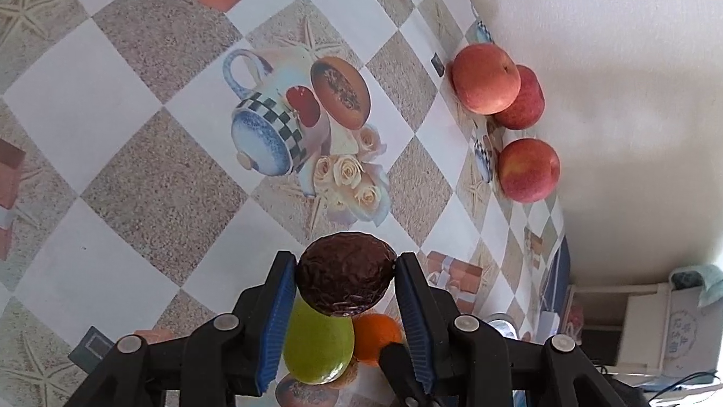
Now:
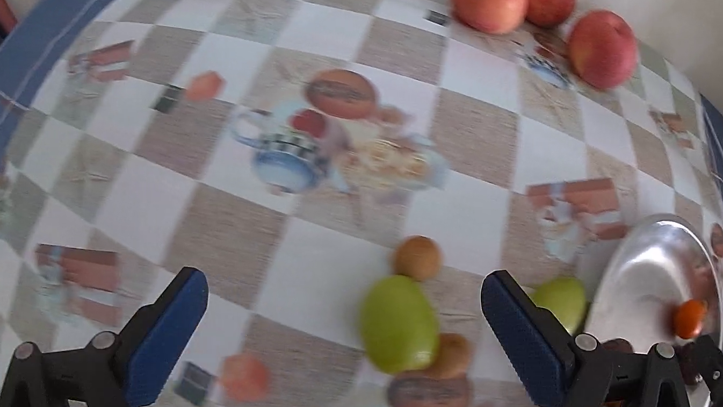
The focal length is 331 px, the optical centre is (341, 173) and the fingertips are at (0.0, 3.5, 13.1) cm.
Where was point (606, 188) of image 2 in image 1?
[476, 275]
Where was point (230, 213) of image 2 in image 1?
[187, 165]
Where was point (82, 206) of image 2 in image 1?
out of view
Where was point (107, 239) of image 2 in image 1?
[17, 127]
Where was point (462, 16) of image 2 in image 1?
[456, 78]
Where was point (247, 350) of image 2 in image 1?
[163, 327]
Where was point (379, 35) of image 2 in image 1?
[395, 52]
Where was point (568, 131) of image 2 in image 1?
[474, 220]
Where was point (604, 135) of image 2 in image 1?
[492, 234]
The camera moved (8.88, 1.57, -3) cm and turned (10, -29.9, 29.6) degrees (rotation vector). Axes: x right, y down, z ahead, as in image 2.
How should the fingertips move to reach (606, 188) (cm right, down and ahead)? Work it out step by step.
Same point in image 1: (476, 275)
Lens distortion: too large to triangulate
Estimated depth ≈ 19.9 cm
Right of the camera ≈ 20.9 cm
Down from the camera ≈ 1.2 cm
From the fingertips = (right, down, depth) - fingertips = (20.9, 1.2, 19.9) - (0.0, 3.5, 13.1) = (20.9, -2.3, 6.8) cm
Between the fingers? no
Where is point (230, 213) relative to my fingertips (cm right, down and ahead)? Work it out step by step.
Same point in image 1: (187, 165)
Lens distortion: small
Without the rotation = (187, 165) rotated by (-10, 29.9, -29.6) degrees = (391, 250)
Shift in x = 391 - 230 = 161 px
Pixels from centre = 391 - 341 = 50 px
Depth = (focal length · move right - pixels from centre · move ahead) / shift = (331 · 8.88 - 50 · (-3)) / 161 = (2939.28 - (-150)) / 161 = 3089.28 / 161 = 19.2 cm
Right of the camera ≈ -6.8 cm
Down from the camera ≈ 2.5 cm
From the fingertips = (right, down, depth) - fingertips = (-6.8, 2.5, 19.2) - (0.0, 3.5, 13.1) = (-6.8, -1.0, 6.1) cm
Between the fingers? no
